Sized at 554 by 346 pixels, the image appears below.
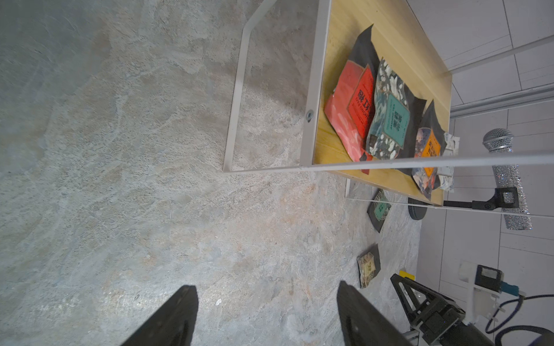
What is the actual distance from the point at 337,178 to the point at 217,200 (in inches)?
10.19

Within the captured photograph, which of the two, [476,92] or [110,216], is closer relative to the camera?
[110,216]

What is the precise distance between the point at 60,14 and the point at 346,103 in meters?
0.270

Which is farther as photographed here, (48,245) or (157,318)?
(48,245)

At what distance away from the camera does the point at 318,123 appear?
0.146 meters

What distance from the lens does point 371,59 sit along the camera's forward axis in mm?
173

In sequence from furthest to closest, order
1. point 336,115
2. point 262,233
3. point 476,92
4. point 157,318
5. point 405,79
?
point 476,92
point 262,233
point 405,79
point 336,115
point 157,318

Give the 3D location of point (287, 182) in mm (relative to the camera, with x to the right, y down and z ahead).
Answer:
(17, 16, 336)

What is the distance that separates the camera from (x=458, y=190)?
27.09 inches

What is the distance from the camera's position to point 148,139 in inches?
8.54

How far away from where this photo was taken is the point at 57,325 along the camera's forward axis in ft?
0.549

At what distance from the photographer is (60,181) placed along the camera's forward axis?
173 millimetres

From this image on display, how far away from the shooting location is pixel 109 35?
0.652ft

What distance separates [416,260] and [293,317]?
541mm

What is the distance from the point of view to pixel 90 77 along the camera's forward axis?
0.189 m

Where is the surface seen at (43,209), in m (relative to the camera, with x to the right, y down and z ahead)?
(-0.213, 0.031, 0.166)

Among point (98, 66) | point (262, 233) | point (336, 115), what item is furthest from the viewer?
point (262, 233)

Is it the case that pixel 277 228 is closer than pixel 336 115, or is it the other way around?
pixel 336 115

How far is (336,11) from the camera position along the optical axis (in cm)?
15.7

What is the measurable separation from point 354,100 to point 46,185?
280mm

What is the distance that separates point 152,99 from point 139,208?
0.116 m

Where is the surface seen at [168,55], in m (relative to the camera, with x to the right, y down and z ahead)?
(-0.129, -0.130, 0.231)

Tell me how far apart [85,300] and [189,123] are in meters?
0.204
